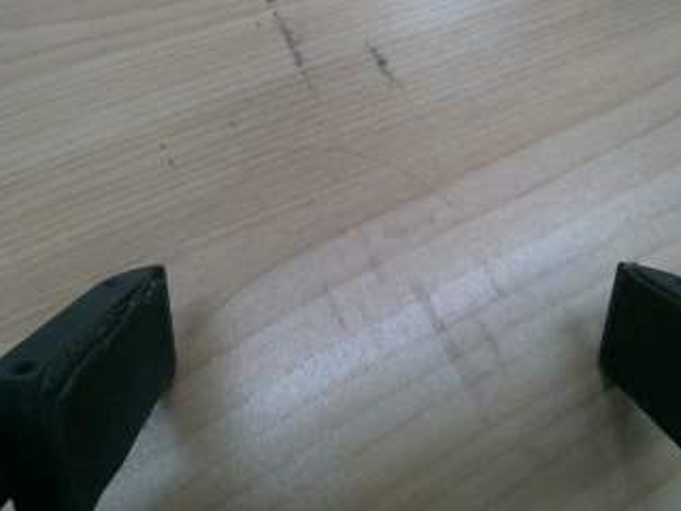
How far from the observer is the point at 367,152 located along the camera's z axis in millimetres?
118

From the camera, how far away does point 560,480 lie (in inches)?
3.52

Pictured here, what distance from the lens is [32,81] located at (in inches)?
5.10

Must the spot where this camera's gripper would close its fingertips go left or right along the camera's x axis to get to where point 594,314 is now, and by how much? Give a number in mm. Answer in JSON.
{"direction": "right", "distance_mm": 47}

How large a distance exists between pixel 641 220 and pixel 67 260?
0.137 meters

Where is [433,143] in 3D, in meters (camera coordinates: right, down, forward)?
(0.024, -0.029, 0.118)

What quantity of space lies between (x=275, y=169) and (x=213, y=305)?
0.038m

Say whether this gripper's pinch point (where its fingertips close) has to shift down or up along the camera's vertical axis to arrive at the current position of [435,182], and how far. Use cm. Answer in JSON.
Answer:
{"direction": "up", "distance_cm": 2.5}

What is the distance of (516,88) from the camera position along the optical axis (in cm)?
12.4

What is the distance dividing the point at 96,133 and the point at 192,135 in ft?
0.087

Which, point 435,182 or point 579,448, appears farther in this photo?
point 435,182

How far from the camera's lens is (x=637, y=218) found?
0.109 metres

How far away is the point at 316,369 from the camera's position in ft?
0.322

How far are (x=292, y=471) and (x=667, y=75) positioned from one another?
138 millimetres

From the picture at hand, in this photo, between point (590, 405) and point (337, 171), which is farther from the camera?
point (337, 171)

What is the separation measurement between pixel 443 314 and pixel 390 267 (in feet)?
0.052

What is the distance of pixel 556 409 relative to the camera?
0.094 metres

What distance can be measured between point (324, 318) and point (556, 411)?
52 mm

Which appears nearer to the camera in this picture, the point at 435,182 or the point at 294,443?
the point at 294,443

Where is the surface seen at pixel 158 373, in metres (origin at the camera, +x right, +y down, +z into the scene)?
(-0.033, 0.021, 0.082)

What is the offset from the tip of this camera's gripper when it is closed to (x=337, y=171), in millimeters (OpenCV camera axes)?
(-10, -27, 3)

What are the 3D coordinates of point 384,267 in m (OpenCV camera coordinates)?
(0.010, 0.003, 0.106)

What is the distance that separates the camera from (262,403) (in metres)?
0.096

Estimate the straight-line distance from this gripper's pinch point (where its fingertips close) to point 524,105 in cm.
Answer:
6.1

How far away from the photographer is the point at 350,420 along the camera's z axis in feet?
0.310
